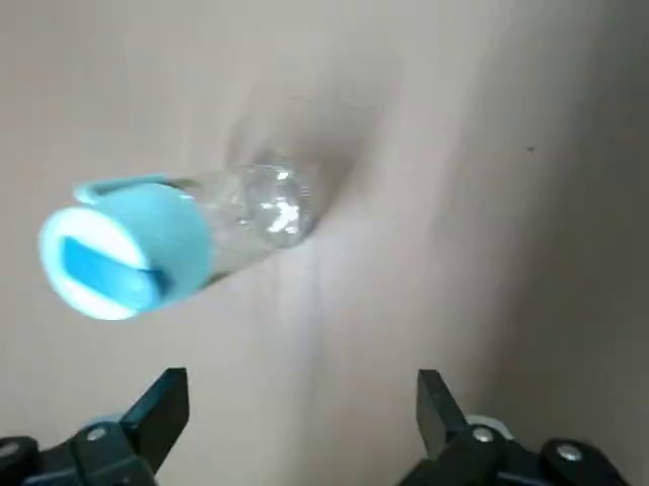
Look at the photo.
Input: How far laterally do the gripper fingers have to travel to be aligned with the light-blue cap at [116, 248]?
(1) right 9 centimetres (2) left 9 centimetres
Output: (2)
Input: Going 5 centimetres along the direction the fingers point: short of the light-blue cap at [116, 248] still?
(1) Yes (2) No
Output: (2)
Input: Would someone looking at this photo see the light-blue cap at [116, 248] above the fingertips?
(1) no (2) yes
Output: (2)
